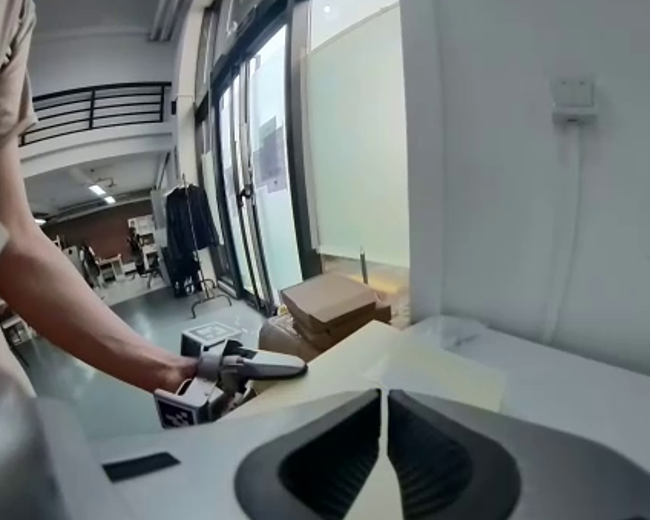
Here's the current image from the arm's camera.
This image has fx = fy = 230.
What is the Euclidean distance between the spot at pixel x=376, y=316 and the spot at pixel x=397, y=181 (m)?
About 0.635 meters.
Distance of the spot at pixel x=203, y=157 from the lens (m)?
The depth is 3.355 meters.
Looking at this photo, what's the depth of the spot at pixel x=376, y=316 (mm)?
Looks like 601 millimeters.
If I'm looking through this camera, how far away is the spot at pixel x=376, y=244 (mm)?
1135 millimeters from the camera.
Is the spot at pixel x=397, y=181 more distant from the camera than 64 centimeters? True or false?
True
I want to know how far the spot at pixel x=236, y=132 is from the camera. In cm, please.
Close to 206.7 centimeters.
